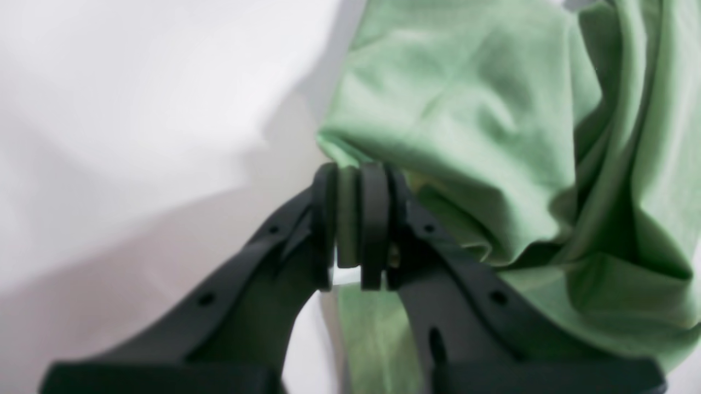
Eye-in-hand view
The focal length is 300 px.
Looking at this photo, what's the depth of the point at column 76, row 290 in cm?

approximately 13.7 centimeters

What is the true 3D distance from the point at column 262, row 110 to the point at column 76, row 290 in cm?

approximately 12.1 centimeters

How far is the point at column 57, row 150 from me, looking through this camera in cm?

approximately 13.4 centimeters

